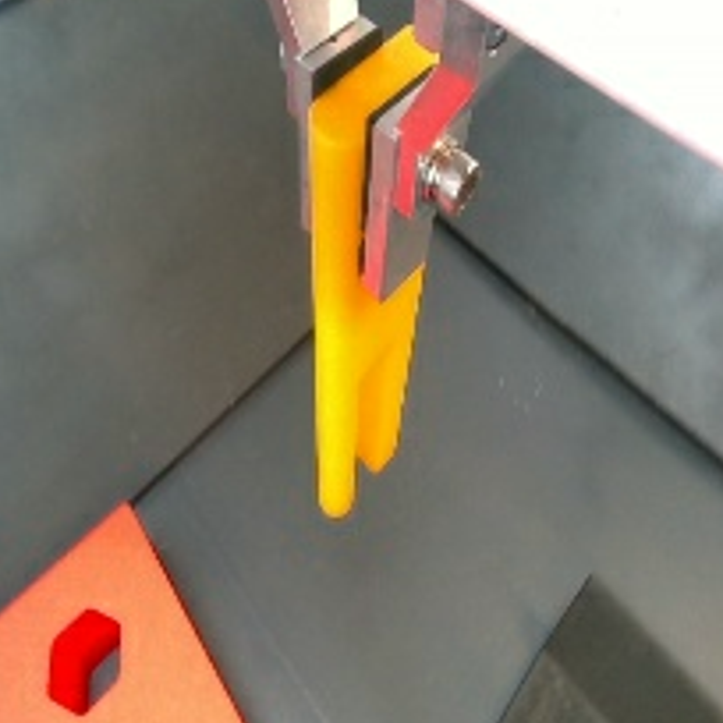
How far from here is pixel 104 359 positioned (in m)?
0.312

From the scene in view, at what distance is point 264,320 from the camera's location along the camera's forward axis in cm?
36.7

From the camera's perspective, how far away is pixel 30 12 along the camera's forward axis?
11.10 inches

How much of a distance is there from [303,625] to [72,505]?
141 mm

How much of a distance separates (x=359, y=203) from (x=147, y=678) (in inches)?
7.94

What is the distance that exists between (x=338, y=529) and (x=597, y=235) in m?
0.227

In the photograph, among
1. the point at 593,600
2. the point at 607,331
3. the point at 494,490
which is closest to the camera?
the point at 593,600

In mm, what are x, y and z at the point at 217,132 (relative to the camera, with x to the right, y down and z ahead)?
(-90, -108, 342)

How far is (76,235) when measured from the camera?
0.300 metres

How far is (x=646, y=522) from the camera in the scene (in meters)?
0.341

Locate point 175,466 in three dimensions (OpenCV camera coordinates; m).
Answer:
(-0.118, 0.050, 0.346)

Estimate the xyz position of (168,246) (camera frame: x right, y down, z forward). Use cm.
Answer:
(-11.7, -5.3, 32.9)

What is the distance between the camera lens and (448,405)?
1.222 ft

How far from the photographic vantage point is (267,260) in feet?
1.201

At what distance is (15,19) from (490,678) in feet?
1.195

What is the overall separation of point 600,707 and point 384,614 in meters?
0.113

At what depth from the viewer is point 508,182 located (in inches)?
16.22

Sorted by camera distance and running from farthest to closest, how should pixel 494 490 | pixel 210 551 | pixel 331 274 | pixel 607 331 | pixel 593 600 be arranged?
1. pixel 607 331
2. pixel 494 490
3. pixel 210 551
4. pixel 593 600
5. pixel 331 274

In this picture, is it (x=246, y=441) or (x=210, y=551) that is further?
(x=246, y=441)

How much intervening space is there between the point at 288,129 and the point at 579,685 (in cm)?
30.0

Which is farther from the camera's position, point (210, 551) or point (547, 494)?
point (547, 494)

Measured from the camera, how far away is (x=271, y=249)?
0.367 meters

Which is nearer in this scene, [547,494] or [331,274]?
[331,274]
